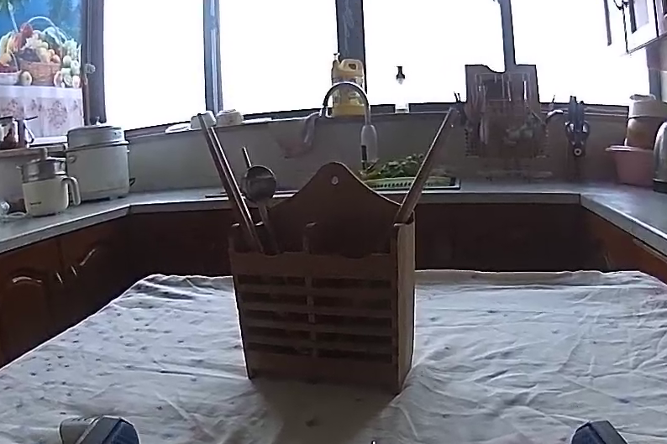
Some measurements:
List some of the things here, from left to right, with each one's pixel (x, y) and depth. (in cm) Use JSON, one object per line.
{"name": "white rice cooker", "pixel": [97, 155], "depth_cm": 182.6}
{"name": "metal ladle", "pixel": [259, 183], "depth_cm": 46.7}
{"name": "wooden utensil holder", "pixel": [304, 316], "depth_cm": 42.8}
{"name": "yellow bottle", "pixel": [344, 102], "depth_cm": 191.7}
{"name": "pink plastic bowl", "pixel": [633, 165], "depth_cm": 151.7}

